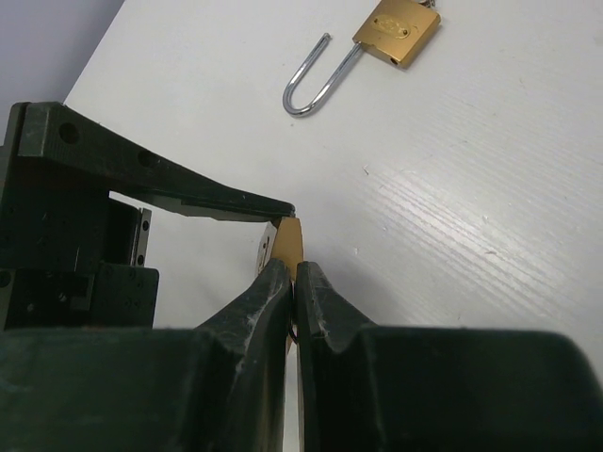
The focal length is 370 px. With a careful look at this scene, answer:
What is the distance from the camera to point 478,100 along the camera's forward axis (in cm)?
26.3

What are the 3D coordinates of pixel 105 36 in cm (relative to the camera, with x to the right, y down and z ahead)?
(-29.6, -28.6, 56.0)

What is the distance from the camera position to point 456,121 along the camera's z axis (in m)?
0.267

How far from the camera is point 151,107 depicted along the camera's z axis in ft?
1.495

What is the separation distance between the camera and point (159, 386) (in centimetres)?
3.0

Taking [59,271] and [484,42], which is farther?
[484,42]

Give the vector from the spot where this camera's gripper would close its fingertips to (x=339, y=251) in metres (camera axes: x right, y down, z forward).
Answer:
(0.034, 0.004, 0.139)

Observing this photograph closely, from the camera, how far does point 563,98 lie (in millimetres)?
236

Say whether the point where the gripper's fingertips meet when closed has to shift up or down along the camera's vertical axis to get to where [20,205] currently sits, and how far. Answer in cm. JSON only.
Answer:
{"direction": "up", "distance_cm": 2.5}

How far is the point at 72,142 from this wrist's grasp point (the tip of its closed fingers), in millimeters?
96

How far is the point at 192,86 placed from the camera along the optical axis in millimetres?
425

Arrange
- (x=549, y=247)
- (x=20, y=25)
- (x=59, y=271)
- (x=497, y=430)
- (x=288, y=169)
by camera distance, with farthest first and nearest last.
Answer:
(x=20, y=25), (x=288, y=169), (x=549, y=247), (x=59, y=271), (x=497, y=430)

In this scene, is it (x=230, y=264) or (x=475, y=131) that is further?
(x=230, y=264)

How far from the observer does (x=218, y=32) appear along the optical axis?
16.76 inches

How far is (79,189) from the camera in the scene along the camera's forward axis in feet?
0.509

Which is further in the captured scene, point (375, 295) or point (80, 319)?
point (375, 295)

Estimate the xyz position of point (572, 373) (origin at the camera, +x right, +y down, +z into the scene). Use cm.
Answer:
(2.4, 1.3, 3.1)

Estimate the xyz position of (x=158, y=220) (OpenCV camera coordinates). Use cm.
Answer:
(-15.2, -0.3, 40.0)

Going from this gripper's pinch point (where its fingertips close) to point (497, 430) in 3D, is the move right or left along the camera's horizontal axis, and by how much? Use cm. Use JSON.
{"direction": "right", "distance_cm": 1.8}

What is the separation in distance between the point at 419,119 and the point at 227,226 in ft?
0.632

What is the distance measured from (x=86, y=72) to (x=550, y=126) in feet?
2.015

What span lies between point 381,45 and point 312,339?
0.284 m

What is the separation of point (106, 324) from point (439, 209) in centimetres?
21.6

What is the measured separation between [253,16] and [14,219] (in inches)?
14.04

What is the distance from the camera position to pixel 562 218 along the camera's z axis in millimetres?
221

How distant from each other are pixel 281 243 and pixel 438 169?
0.149 metres

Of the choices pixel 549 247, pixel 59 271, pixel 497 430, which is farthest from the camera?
pixel 549 247
